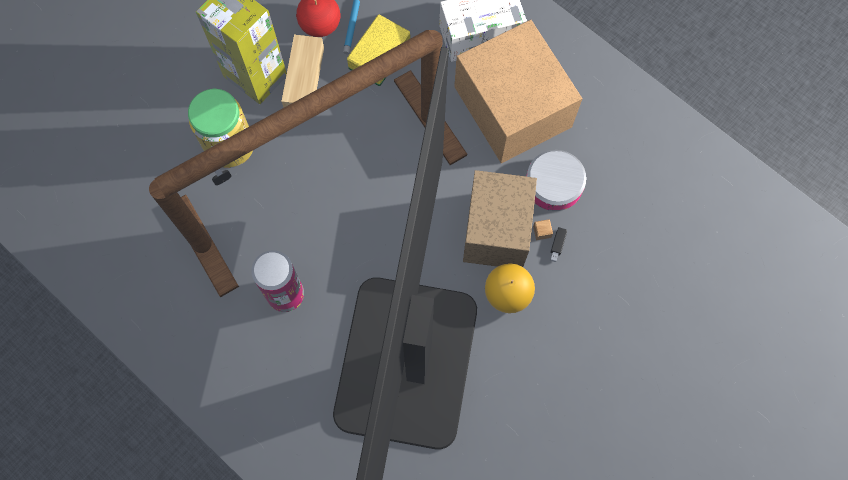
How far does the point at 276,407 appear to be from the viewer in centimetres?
130.8

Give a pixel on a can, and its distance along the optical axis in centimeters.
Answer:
(557, 179), 137.0 centimeters

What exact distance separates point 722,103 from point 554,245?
3.927ft

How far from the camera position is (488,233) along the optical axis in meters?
1.282

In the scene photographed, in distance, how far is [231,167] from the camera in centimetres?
140.5

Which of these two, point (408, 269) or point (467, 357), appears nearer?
point (408, 269)

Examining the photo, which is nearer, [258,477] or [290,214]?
[258,477]

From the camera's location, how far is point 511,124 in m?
1.325

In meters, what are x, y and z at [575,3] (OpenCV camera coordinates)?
(0.388, -0.605, 2.451)

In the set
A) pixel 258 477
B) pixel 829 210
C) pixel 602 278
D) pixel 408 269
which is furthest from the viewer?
pixel 829 210

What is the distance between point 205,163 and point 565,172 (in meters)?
0.518

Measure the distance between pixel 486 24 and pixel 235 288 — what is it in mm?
528

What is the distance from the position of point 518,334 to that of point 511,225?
16.1 cm

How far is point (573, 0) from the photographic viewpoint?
8.048 feet

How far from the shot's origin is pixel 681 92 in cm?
237.7

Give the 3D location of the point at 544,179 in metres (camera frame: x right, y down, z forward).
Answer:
(0.172, -0.087, 1.370)

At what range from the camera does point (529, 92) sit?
4.394 ft

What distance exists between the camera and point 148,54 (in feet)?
4.813

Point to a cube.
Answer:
[543,229]
